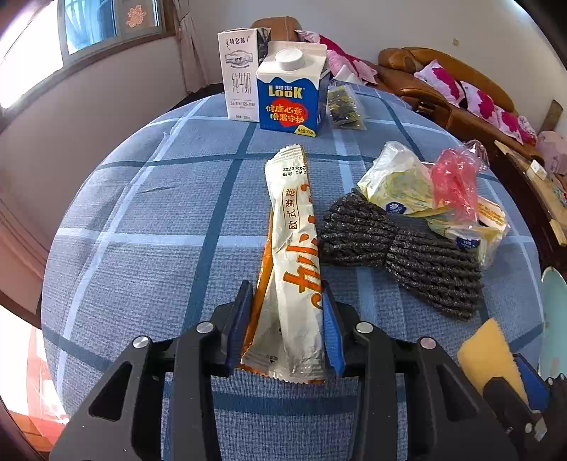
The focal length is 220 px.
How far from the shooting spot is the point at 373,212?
0.128 m

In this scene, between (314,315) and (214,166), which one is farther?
(214,166)

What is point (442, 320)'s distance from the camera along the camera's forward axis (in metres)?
0.110

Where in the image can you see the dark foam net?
(400, 248)

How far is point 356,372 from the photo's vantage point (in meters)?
0.063

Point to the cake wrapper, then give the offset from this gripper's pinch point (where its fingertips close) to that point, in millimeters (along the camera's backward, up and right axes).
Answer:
(293, 255), offset (20, 23, 5)

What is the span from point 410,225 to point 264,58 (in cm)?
23.0

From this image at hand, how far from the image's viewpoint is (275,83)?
198mm

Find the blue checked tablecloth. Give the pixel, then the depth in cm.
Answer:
(149, 220), 16.2 cm

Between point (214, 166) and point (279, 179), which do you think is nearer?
point (279, 179)

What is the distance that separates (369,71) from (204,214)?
1.797 m

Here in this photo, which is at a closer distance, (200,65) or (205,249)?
(205,249)

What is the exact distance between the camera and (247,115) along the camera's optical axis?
25.3 centimetres

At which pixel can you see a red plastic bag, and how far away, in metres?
[455,181], 0.104 metres

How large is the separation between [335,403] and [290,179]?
13.4 cm

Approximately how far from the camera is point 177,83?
161.1cm

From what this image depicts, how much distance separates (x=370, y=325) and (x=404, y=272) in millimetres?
55

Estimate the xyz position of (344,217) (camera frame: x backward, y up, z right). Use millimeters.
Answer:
(-127, 10, 36)

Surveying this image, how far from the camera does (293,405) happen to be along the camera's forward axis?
3.46 inches

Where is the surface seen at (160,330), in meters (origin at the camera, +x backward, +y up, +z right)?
(-0.109, -0.060, -0.076)

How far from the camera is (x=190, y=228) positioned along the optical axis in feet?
0.517
